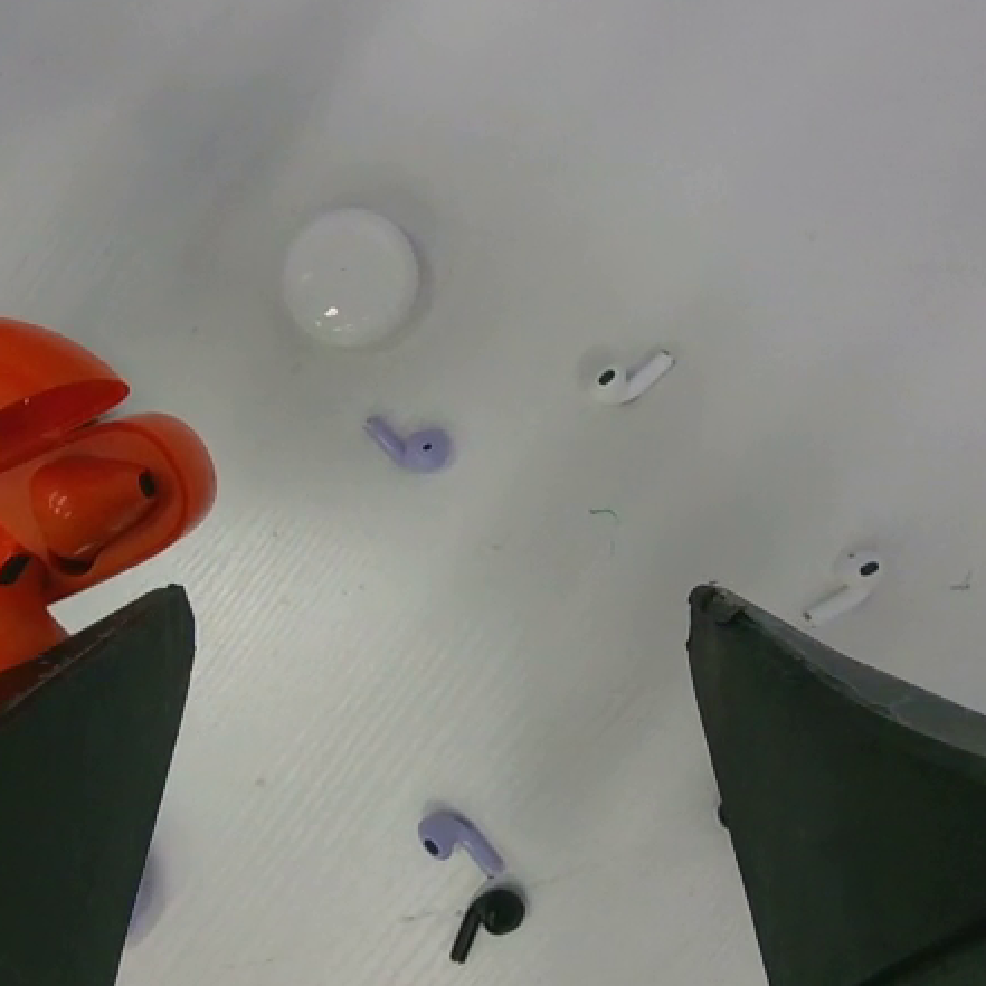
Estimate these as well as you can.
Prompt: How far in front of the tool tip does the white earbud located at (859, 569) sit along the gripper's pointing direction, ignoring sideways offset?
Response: 9.0 cm

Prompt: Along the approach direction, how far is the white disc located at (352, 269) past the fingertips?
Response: 18.4 cm

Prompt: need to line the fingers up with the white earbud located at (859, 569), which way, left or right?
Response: right

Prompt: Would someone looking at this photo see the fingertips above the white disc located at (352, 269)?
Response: no

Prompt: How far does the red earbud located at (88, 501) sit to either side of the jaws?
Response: left: 4.6 cm

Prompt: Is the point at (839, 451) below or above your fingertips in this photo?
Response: above

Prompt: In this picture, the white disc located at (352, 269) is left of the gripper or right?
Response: left

